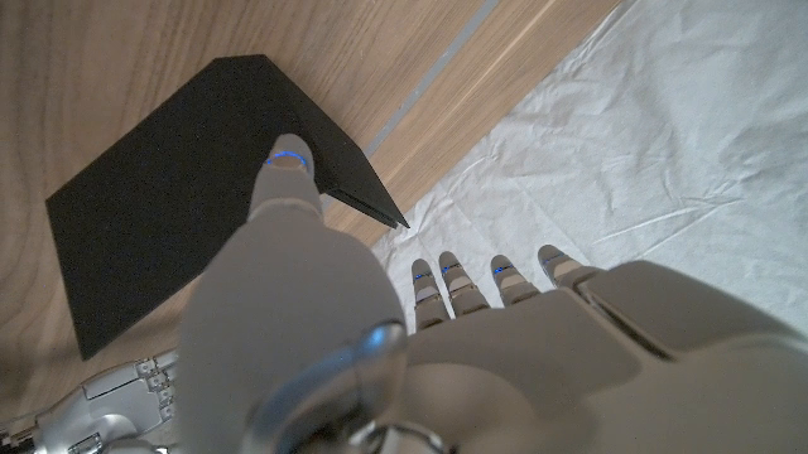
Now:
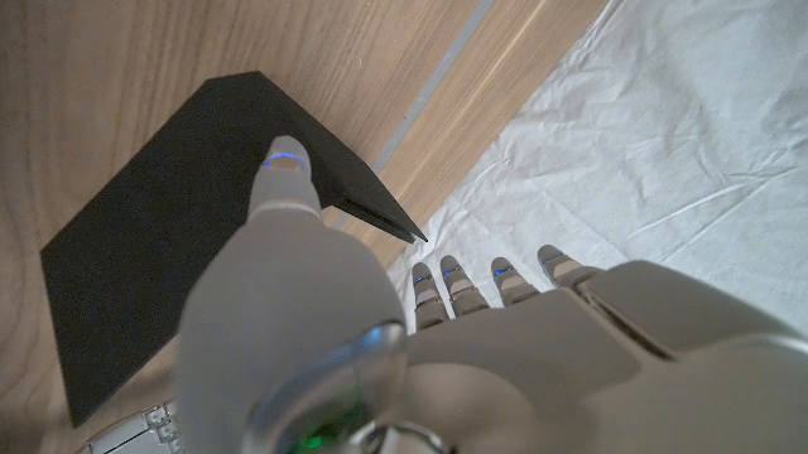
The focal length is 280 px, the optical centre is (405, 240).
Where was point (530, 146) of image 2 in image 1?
[518, 146]
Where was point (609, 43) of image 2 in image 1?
[602, 57]
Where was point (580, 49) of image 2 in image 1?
[575, 59]
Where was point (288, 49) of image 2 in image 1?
[293, 37]
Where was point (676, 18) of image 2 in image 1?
[664, 43]
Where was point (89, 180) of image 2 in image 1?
[96, 140]
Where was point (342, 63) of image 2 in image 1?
[344, 53]
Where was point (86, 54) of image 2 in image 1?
[105, 27]
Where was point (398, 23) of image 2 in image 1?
[400, 20]
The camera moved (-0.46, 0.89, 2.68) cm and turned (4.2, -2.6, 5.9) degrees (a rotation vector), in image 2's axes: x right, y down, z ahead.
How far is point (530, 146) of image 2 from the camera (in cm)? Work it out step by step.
Match in image 1: (518, 146)
Lens distortion: small
With the camera's turn undone = (518, 146) rotated by (-4.2, 2.6, -5.9) degrees = (521, 155)
Disparity in x = 521 − 530 = -9 px, too small to triangulate
Estimated depth ≈ 51.8 cm
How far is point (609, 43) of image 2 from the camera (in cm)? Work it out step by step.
Match in image 1: (602, 57)
Lens distortion: small, but non-square pixels can throw off triangulation
Estimated depth ≈ 45.6 cm
